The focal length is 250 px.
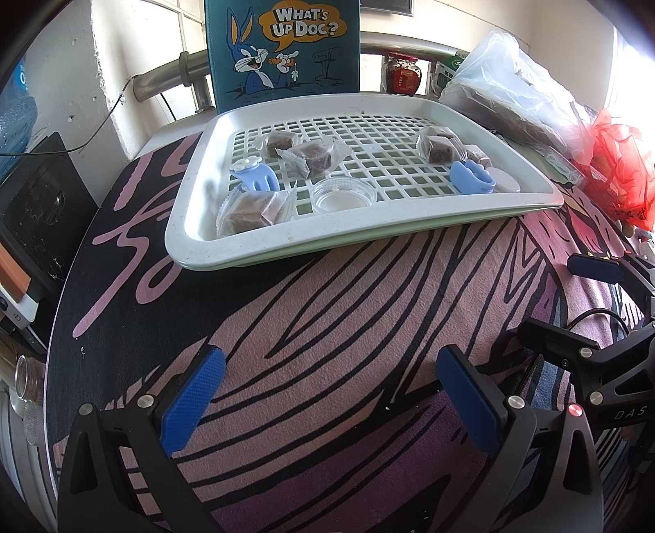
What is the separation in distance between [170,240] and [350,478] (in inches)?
5.48

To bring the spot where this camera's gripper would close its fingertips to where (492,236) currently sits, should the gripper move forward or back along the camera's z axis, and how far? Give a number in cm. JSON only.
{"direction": "forward", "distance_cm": 2.9}

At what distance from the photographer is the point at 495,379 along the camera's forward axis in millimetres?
100

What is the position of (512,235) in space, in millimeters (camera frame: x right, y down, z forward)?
(147, -31, 161)

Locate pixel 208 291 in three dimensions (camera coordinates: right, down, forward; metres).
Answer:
(-0.070, 0.009, 0.134)

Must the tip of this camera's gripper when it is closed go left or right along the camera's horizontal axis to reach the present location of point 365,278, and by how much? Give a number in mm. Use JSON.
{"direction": "right", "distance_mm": 20}

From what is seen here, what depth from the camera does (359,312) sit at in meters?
0.127

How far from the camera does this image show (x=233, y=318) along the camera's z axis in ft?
0.408

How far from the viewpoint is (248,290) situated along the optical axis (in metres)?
0.134

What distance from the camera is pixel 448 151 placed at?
0.185 m

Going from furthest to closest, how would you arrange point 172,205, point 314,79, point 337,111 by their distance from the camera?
point 314,79, point 337,111, point 172,205

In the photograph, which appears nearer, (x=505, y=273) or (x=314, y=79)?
(x=505, y=273)

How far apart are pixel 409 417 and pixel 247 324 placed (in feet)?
0.297

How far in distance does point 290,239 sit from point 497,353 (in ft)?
0.398

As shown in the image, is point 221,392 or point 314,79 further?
point 314,79

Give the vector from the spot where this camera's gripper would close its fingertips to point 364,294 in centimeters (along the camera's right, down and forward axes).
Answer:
(1.9, -2.4, 0.2)

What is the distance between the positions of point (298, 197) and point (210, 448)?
15.6 centimetres

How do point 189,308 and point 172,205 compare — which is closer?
point 189,308

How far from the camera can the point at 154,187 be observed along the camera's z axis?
0.679 ft

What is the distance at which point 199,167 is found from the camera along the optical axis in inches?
5.99

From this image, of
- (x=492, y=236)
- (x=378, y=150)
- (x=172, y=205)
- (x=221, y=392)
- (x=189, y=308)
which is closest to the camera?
(x=221, y=392)

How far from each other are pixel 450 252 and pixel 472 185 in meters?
0.058

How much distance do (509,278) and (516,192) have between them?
85 millimetres

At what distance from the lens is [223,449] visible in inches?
3.31

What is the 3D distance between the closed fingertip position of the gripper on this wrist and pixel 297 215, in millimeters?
75

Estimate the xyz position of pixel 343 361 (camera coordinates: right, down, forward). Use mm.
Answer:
(7, 40, 111)

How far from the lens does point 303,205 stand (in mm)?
158
